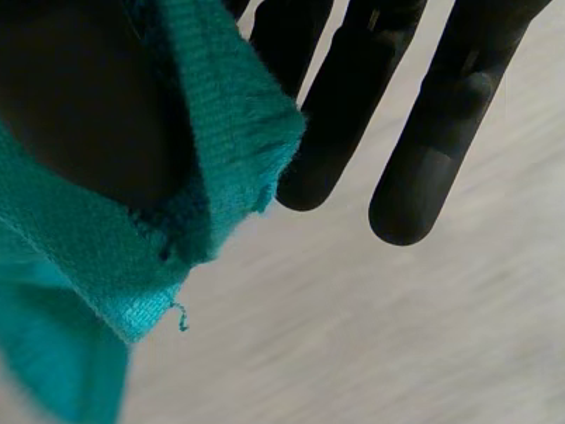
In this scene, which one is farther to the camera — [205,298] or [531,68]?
[531,68]

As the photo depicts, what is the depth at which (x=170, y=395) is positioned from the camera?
482 millimetres

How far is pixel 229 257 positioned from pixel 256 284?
0.035 meters

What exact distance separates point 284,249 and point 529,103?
0.303 metres

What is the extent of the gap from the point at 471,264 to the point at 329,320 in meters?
0.151

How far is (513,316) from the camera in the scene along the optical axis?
1.795ft

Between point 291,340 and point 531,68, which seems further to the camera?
point 531,68

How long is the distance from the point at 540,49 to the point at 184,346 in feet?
1.582

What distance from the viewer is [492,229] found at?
0.564 m

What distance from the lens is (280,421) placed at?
1.614 feet

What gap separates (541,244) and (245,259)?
29.3 cm

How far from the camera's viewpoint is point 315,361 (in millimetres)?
509

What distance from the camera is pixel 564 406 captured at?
1.756ft

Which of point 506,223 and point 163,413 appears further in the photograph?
point 506,223

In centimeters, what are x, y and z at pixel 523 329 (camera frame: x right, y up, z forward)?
(22.8, -11.2, 54.6)

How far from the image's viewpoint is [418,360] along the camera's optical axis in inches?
20.61

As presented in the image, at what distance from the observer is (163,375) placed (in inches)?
19.11

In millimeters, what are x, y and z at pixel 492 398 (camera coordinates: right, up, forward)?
(193, -173, 526)

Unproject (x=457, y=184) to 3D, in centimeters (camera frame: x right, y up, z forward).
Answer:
(17.2, 2.7, 56.9)

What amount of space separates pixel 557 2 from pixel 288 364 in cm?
48.6

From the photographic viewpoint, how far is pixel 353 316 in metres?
0.524
